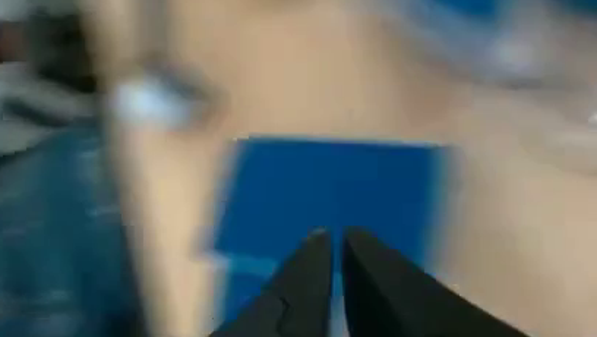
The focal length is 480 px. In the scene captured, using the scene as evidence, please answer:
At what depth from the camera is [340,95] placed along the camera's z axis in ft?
0.731

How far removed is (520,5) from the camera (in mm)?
194

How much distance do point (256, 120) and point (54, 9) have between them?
0.160 metres

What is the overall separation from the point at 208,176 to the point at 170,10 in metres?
0.110

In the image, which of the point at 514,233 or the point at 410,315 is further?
the point at 514,233

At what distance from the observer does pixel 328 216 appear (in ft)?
0.626

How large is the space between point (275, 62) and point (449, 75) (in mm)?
87

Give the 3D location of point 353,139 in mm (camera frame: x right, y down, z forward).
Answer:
(25, -13, 216)

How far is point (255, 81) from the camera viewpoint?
0.245 meters

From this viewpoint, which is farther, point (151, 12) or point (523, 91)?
point (151, 12)

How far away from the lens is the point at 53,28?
0.921 feet

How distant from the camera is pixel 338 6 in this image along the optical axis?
0.231m

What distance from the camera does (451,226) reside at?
0.630ft

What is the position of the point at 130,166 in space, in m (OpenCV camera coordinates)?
(-0.098, -0.001, 0.273)

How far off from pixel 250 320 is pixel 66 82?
0.884ft

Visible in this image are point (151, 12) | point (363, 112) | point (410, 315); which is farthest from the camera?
point (151, 12)

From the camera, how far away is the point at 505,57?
0.193 metres

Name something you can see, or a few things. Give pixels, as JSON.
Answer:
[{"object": "blue sponge", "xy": [327, 197]}]
